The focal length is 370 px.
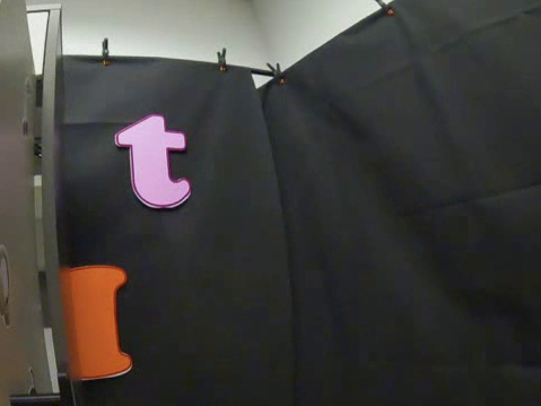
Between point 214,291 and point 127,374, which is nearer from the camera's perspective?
point 127,374

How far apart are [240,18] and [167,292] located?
1.98 metres

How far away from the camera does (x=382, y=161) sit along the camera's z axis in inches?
33.88

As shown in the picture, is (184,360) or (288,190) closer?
(184,360)

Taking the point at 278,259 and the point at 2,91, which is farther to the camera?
the point at 278,259

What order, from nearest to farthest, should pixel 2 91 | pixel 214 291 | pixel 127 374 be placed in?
pixel 2 91 < pixel 127 374 < pixel 214 291

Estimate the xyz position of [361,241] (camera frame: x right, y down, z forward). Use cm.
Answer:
(23.3, 9.9, 88.3)

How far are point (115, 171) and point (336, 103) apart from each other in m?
0.63

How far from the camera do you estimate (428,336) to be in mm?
706

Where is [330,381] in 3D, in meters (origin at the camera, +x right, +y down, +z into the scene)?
(0.198, 0.519, 0.860)

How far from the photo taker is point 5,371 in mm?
133

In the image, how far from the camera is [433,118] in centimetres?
75.8

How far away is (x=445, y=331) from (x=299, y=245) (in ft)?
1.62

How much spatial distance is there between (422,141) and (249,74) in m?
0.65

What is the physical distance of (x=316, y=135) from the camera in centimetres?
103.3

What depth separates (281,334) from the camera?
94.6cm

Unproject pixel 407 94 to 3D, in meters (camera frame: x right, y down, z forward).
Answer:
(0.355, -0.300, 0.810)

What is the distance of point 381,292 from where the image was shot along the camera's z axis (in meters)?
0.82

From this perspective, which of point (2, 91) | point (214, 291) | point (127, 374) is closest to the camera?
point (2, 91)

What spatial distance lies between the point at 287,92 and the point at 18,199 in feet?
3.32

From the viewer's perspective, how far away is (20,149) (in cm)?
27.0

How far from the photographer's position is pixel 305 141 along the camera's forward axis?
106.2 cm

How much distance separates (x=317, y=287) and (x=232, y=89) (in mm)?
719
